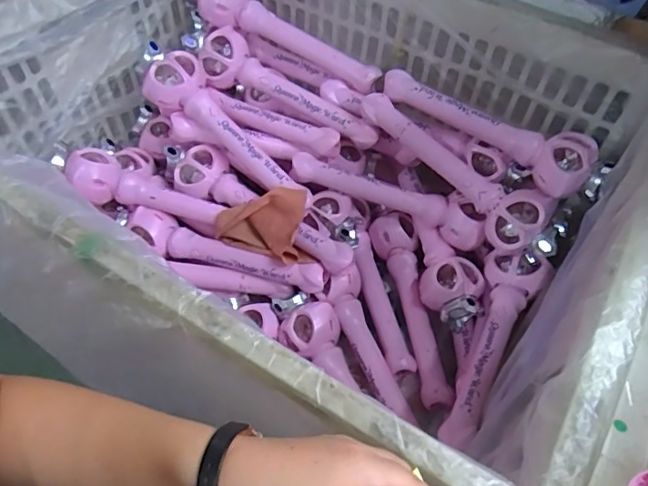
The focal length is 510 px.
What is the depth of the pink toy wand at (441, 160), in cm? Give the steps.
Edges: (364, 96), (496, 205)
Actual span ≈ 26.8 cm
Span in pixels = √((496 - 364)² + (205 - 96)²) = 171 px
Depth = focal length × actual span / span in pixels = 510 × 26.8 / 171 = 79.9 cm
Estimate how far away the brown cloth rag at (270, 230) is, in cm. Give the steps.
Edges: (214, 221), (302, 221)
Actual span ≈ 13.8 cm
Span in pixels = 302 - 214 = 88 px
Depth = focal length × actual span / span in pixels = 510 × 13.8 / 88 = 80.0 cm
